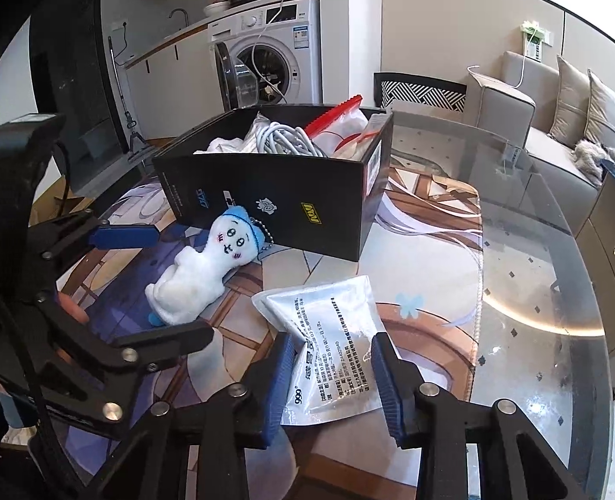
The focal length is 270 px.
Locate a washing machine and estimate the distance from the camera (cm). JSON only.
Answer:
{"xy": [271, 59], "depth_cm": 99.7}

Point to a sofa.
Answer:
[534, 82]

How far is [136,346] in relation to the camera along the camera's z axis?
3.74 inches

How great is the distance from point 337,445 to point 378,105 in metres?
1.67

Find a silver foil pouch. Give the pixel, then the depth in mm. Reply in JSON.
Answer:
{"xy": [333, 344], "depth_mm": 133}

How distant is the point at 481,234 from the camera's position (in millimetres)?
187

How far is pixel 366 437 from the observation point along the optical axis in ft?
0.32

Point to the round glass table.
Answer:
(535, 279)

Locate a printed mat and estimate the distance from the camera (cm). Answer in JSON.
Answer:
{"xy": [428, 279], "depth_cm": 16.2}

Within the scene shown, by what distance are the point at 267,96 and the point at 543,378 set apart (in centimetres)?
139.0

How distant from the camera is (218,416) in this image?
0.06 metres

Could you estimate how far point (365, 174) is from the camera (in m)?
0.14

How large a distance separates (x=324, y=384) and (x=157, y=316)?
0.11 metres

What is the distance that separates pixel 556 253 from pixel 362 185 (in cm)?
21.0

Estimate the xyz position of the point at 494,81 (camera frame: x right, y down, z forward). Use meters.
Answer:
(0.699, -0.696, 0.683)

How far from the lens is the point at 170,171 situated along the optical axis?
0.19 m

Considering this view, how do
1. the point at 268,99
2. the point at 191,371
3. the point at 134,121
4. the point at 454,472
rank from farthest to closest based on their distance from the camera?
the point at 134,121, the point at 268,99, the point at 191,371, the point at 454,472

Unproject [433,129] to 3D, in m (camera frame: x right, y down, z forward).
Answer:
(0.238, -0.243, 0.437)

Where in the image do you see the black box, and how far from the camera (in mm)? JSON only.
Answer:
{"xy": [284, 201], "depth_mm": 167}

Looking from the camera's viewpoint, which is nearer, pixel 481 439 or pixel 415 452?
pixel 481 439

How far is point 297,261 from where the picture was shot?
0.18 meters

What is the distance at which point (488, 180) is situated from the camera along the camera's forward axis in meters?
0.28

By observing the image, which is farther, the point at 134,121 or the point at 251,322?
the point at 134,121
